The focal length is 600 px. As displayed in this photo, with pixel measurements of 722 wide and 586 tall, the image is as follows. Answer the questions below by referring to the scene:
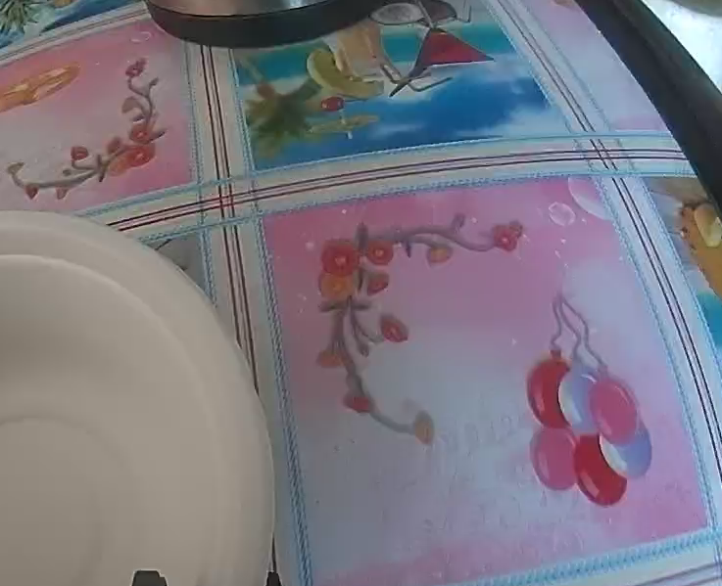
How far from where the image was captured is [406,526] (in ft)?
0.499

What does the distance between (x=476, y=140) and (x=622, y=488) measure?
12.9 centimetres

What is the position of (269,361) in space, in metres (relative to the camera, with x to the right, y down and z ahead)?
(-0.027, 0.020, 0.177)

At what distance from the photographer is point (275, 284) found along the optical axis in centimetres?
19.0

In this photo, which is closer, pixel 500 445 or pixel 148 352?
pixel 148 352

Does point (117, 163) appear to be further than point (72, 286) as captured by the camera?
Yes

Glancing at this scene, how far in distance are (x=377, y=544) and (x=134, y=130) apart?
0.182 m

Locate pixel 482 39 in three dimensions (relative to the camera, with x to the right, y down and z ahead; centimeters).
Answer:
(5.9, -11.4, 25.1)

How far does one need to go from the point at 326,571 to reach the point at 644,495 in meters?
0.095

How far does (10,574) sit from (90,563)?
1.00 inches

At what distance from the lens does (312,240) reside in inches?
7.78

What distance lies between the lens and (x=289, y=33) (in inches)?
9.70

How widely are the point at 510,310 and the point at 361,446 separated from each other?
0.063 m

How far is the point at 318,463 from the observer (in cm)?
16.1

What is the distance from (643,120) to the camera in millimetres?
228

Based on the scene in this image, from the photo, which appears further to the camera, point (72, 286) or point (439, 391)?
point (439, 391)

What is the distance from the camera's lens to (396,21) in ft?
0.848

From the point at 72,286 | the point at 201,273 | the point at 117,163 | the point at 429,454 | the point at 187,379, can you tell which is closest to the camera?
the point at 187,379

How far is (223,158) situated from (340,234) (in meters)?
0.056

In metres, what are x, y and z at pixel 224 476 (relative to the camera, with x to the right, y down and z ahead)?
(-0.024, 0.033, 0.102)

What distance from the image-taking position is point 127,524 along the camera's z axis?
0.449 feet

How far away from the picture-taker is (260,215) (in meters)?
0.203

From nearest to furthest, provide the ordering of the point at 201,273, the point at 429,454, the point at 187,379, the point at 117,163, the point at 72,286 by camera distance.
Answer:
the point at 187,379 → the point at 72,286 → the point at 429,454 → the point at 201,273 → the point at 117,163
